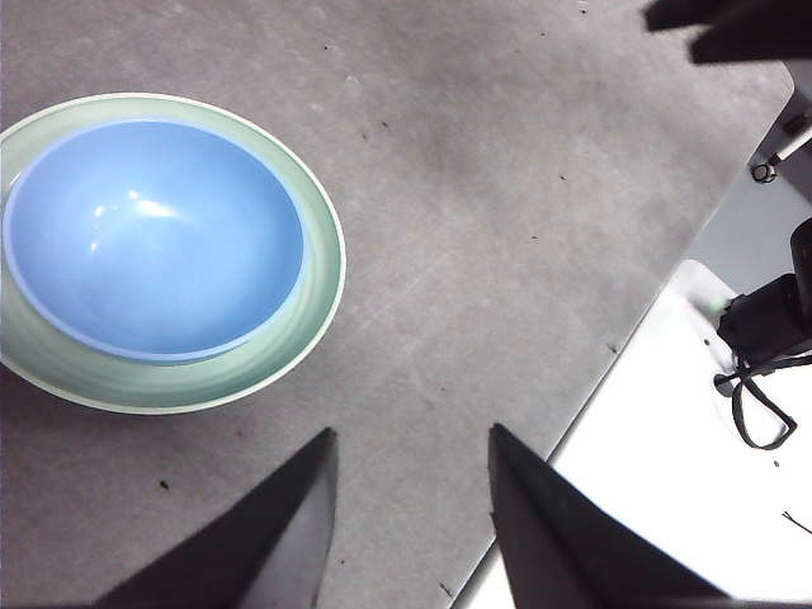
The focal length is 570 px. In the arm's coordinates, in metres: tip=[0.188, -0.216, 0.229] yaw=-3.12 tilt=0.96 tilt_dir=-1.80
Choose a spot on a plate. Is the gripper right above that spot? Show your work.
Plate: at (317, 272)
Going straight down, the gripper lands at: (283, 572)
Error right in the image ≈ -0.004 m
Error up in the image ≈ 0.158 m
Image right, in the arm's axes = (cos(yaw), sin(yaw)) = (cos(-3.12), sin(-3.12)) = (-1.000, -0.022)
Image up, in the arm's axes = (-sin(yaw), cos(yaw)) = (0.022, -1.000)
Move = error right × image right + error up × image up = -0.004 × (-1.000, -0.022) + 0.158 × (0.022, -1.000) = (0.007, -0.158) m
Goal = tip + move = (0.188, -0.216) + (0.007, -0.158) = (0.195, -0.374) m
Length of the move = √(0.007² + (-0.158)²) = 0.158 m
Lined up (within 0.02 m)? 0.158 ≥ 0.02, so no
